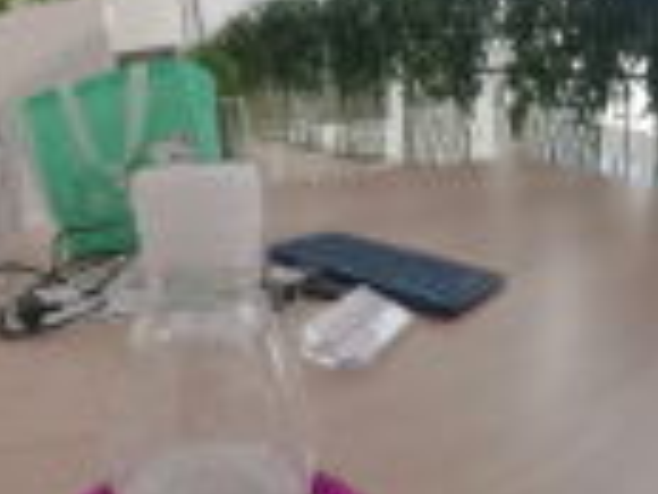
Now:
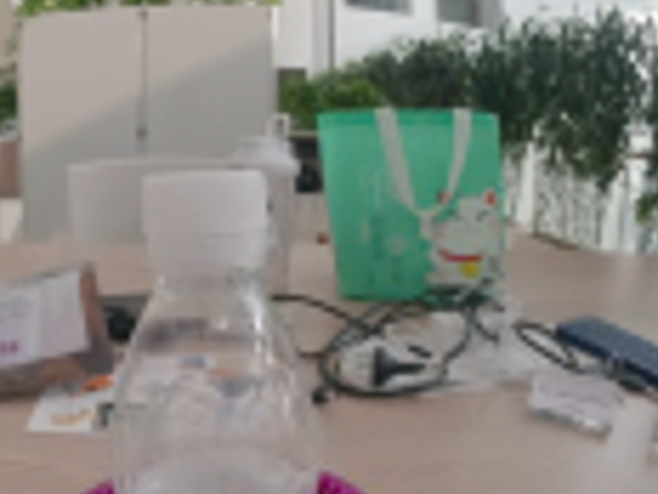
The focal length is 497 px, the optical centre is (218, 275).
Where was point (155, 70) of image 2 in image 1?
[1, 77]
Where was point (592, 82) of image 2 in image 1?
[438, 7]
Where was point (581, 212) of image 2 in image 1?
[450, 137]
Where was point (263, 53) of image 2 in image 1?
[100, 42]
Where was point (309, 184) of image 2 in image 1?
hidden
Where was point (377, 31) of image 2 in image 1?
out of view
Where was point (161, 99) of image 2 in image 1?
[10, 103]
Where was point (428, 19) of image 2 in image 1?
out of view
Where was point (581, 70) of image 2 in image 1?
out of view
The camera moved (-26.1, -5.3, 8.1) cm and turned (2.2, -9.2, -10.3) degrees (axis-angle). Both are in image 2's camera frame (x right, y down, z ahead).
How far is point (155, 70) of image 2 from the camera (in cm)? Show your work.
In image 1: (1, 77)
Lens distortion: too large to triangulate
Estimated depth ≈ 259.1 cm
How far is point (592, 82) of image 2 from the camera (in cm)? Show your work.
In image 1: (438, 7)
Lens distortion: too large to triangulate
Estimated depth ≈ 193.2 cm
